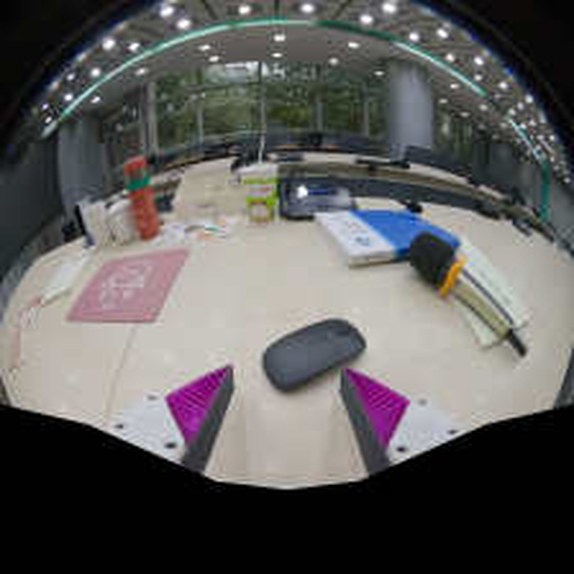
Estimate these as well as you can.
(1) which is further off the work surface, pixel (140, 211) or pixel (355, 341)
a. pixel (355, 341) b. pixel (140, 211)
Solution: b
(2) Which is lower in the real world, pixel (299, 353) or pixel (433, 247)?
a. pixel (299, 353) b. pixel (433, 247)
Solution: a
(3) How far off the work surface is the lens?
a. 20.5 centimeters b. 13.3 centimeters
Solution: a
